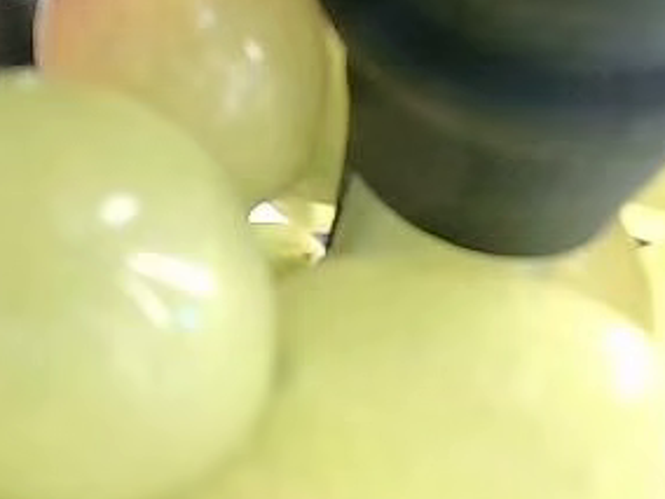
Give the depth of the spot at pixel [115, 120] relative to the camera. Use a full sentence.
The range from the camera to the spot at pixel [115, 120] is 2.5 inches.
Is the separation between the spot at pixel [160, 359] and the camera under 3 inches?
Yes
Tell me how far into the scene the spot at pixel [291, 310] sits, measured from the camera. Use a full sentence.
The camera depth at the spot at pixel [291, 310] is 3.0 inches.
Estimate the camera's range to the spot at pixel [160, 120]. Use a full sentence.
In camera coordinates, the spot at pixel [160, 120] has a depth of 2.8 inches.
